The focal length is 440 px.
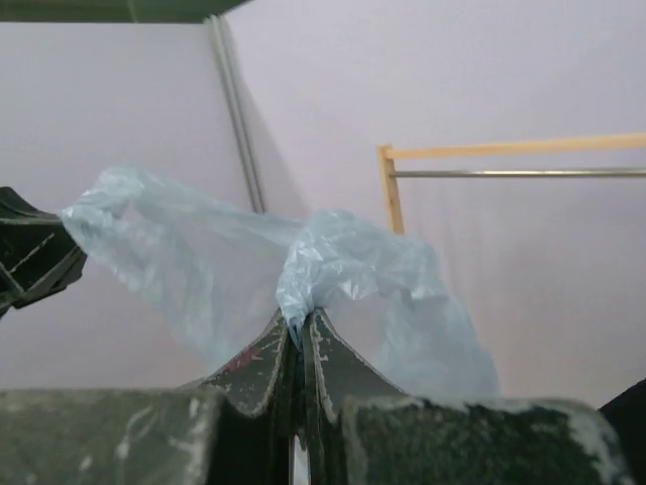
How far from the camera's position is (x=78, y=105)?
0.802 m

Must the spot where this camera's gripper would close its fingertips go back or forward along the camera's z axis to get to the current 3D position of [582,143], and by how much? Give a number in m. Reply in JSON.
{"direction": "forward", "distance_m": 0.406}

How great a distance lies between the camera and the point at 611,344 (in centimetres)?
71.0

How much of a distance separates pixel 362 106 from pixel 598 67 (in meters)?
0.395

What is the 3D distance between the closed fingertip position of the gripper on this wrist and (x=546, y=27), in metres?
0.653

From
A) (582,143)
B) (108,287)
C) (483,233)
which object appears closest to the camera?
(582,143)

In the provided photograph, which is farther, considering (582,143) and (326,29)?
(326,29)

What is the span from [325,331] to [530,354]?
815mm

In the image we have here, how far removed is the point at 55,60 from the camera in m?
0.770

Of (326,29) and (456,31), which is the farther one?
(326,29)

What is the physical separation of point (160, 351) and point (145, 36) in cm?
67.8

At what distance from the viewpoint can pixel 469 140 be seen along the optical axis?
2.448 ft

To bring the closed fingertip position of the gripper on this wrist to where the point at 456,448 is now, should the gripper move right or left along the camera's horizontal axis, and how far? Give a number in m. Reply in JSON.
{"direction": "right", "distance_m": 0.017}

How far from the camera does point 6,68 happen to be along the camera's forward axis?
2.354ft

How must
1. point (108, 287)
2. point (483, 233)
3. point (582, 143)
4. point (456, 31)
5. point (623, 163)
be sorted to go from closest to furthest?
point (582, 143) → point (623, 163) → point (456, 31) → point (483, 233) → point (108, 287)

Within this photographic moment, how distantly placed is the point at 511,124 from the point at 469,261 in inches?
10.13

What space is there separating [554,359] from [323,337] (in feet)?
2.665

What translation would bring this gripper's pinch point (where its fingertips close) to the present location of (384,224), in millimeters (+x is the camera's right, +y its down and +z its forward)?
(135, -58, 773)

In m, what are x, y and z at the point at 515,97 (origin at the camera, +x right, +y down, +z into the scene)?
(0.296, -0.223, 0.676)

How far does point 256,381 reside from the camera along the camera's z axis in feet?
0.259

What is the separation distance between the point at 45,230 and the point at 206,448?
353 mm

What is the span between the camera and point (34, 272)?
0.328 metres

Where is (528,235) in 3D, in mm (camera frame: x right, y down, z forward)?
(345, -11, 738)

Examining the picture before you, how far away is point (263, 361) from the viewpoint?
0.294 ft

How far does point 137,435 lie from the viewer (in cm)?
3.1

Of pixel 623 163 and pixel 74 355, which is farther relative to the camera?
pixel 74 355

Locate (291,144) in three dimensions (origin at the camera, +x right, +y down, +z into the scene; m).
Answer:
(-0.074, -0.226, 1.017)
